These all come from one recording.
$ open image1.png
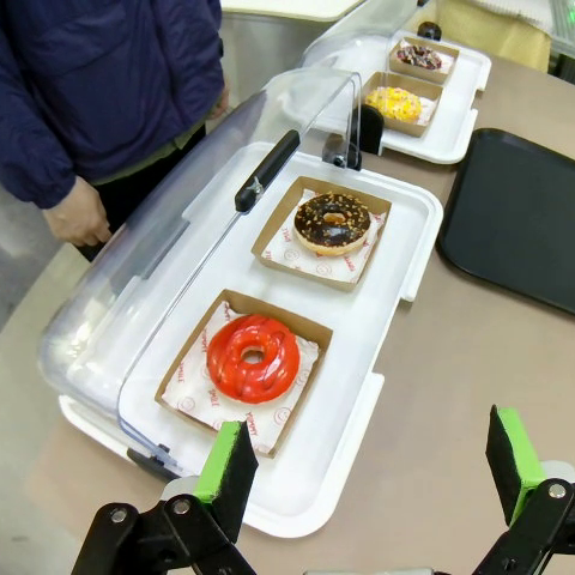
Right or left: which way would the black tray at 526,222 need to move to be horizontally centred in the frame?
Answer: left
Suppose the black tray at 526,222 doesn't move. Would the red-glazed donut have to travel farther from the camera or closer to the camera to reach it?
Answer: farther
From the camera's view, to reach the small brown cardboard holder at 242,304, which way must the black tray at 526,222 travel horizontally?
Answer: left
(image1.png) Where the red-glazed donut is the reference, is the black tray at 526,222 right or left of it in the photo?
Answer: right
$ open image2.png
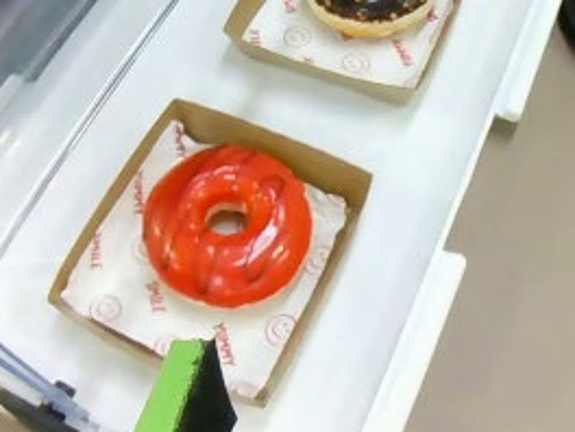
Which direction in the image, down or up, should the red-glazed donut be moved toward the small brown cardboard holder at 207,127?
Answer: up
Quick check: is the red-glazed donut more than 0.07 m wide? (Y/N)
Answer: Y
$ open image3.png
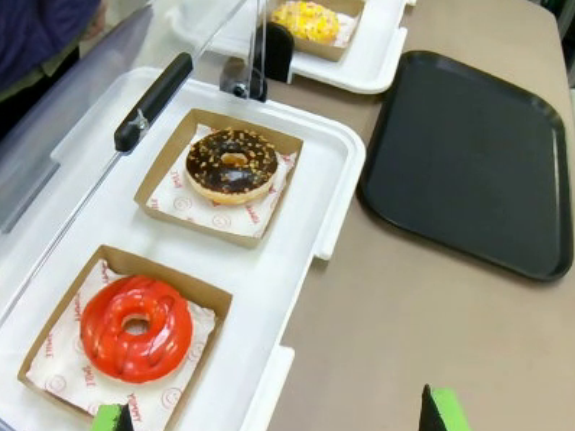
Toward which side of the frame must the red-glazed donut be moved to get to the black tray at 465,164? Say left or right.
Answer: right
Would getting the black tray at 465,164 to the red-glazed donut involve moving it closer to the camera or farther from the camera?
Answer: closer
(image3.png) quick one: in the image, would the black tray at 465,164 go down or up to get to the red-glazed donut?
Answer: down
